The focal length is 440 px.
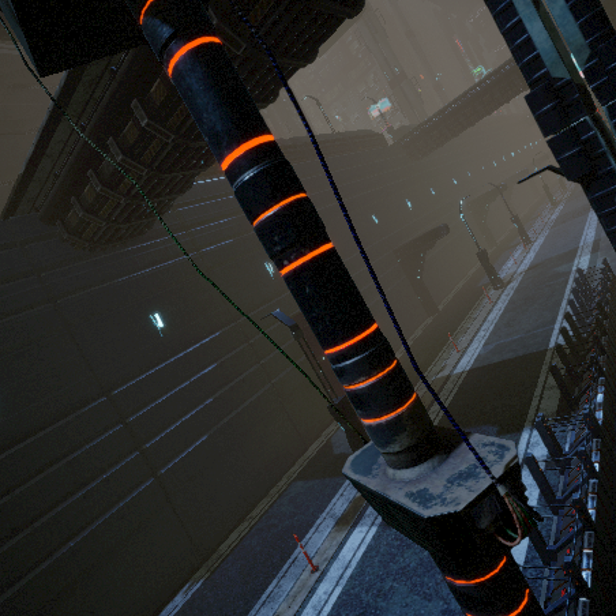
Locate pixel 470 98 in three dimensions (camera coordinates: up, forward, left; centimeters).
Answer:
(1498, 3258, -1154)

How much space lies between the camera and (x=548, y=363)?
14252 millimetres

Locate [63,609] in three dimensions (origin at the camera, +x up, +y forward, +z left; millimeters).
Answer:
(-7428, 10149, 6032)

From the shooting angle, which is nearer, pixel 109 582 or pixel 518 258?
pixel 109 582

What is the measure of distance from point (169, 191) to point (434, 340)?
1595 cm

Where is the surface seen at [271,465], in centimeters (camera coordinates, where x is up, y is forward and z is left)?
(-591, 1617, 140)

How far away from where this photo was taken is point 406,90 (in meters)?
54.2

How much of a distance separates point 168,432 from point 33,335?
16.1ft

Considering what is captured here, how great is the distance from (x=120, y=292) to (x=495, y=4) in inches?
484

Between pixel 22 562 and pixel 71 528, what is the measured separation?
1.22 m

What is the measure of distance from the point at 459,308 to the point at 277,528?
1844 cm

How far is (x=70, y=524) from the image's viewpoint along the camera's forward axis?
10706mm

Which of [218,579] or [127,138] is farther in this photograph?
[218,579]

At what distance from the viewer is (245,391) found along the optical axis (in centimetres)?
1627

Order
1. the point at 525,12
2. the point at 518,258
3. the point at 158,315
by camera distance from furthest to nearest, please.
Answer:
the point at 518,258 → the point at 158,315 → the point at 525,12

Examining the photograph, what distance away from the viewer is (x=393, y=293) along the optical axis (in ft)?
88.3

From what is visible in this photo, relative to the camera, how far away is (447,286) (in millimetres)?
33437

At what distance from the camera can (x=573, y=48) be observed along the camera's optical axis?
572 centimetres

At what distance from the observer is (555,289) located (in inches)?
827

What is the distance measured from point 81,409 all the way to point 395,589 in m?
9.24

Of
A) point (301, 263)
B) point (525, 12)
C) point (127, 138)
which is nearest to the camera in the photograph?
point (301, 263)

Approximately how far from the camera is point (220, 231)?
60.1 feet

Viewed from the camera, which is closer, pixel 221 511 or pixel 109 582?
pixel 109 582
